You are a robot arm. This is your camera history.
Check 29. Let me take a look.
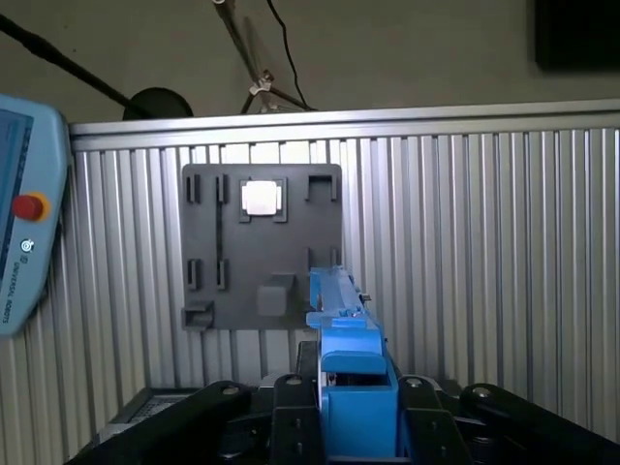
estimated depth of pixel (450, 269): 50.7 centimetres
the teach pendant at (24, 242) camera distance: 47.1 centimetres
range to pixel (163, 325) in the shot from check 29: 50.3 centimetres
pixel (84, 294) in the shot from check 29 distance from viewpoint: 50.2 centimetres
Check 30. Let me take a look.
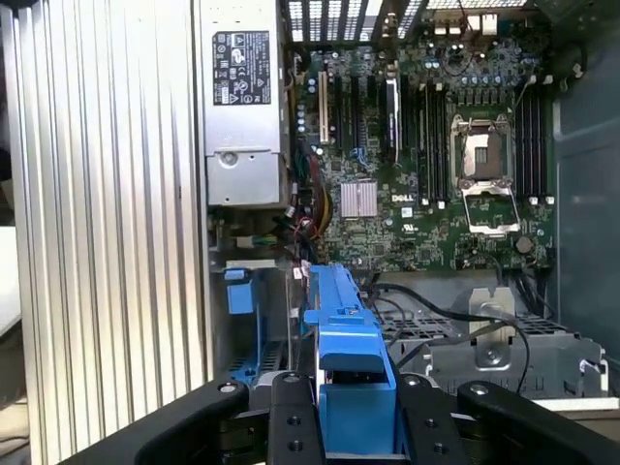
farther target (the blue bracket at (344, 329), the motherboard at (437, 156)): the motherboard
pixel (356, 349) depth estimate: 11.2 centimetres
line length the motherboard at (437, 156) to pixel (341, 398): 44.0 centimetres
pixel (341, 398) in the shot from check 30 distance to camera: 10.8 centimetres
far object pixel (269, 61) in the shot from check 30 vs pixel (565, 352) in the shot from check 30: pixel (565, 352) in the shot from check 30
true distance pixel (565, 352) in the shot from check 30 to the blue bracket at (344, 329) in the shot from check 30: 40.1 centimetres
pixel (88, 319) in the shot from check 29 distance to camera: 50.2 centimetres
